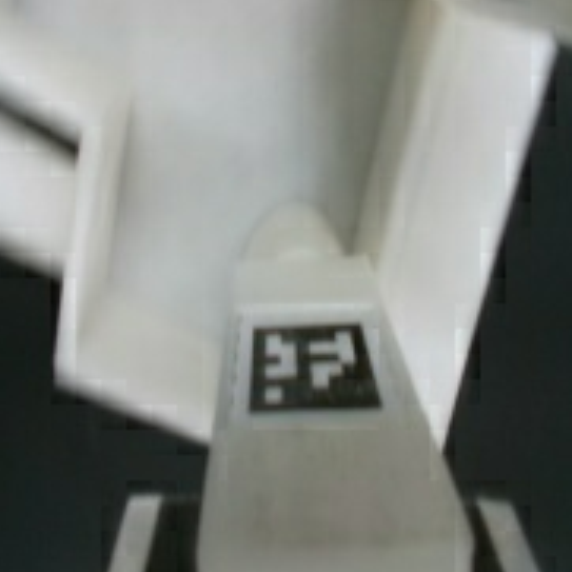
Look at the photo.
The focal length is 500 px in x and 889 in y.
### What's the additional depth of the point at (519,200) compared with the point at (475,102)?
about 3.4 cm

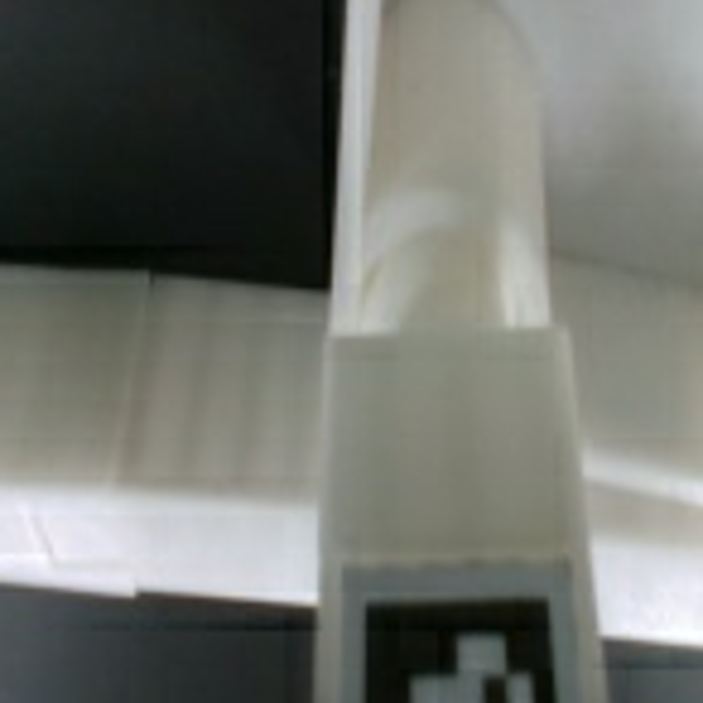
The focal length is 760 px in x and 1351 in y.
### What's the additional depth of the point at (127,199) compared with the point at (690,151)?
about 2.1 cm

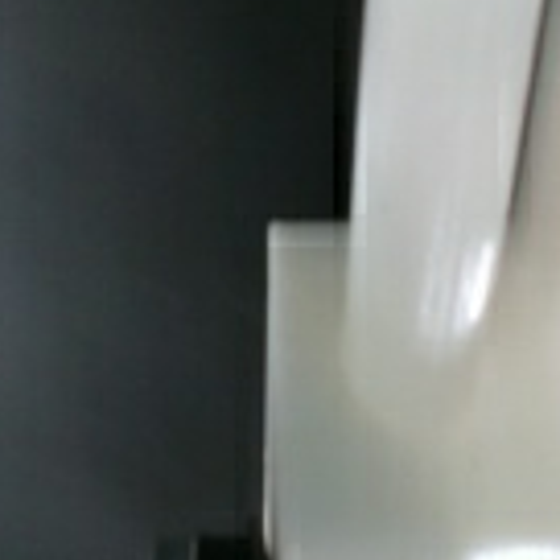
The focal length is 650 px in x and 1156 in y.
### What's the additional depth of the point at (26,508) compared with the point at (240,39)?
about 3.4 cm

